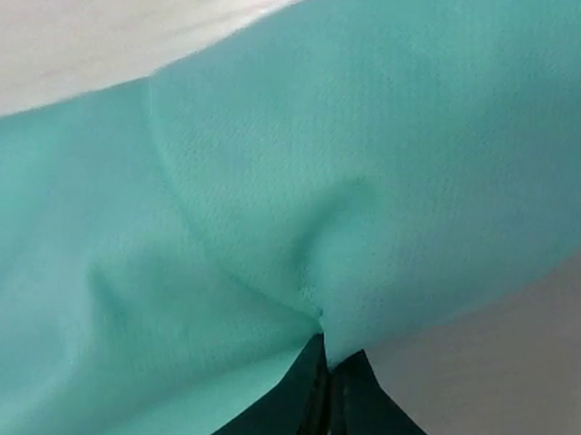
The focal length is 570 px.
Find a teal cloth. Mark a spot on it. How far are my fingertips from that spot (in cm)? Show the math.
Where the fingertips would meet: pixel (336, 351), depth: about 14.9 cm
Teal cloth: pixel (121, 256), depth: about 15.5 cm
Forward = object depth - fingertip depth = 15.5 - 14.9 = 0.6 cm
Right of the fingertips: about -5.9 cm
Down from the fingertips: about -2.5 cm
Total distance = sqrt(forward^2 + right^2 + down^2) = sqrt(0.6^2 + (-5.9)^2 + (-2.5)^2) = 6.4 cm
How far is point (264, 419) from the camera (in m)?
0.090
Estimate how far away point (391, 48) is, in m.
0.129
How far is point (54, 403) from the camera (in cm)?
17.6
